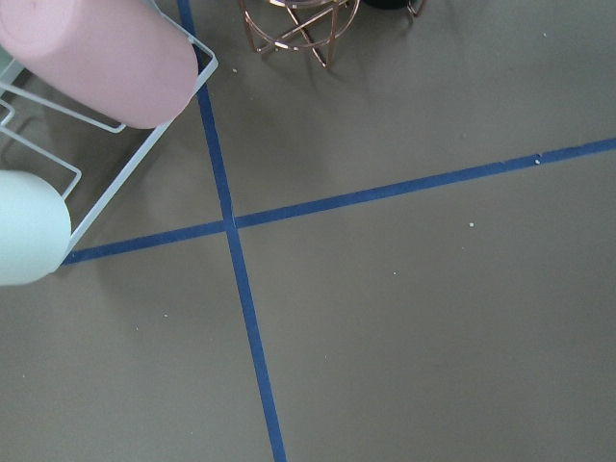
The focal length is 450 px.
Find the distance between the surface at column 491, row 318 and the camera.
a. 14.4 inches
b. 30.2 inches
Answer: a.
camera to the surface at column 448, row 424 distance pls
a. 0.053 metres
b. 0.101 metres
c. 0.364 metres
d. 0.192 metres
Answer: c.
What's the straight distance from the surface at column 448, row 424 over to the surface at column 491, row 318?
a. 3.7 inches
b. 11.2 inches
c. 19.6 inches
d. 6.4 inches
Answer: a.
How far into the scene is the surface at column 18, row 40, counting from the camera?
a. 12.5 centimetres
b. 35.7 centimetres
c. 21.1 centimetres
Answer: c.
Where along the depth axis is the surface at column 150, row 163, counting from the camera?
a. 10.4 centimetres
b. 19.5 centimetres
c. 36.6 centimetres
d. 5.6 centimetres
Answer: c.
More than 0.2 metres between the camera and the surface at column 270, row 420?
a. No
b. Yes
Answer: b.
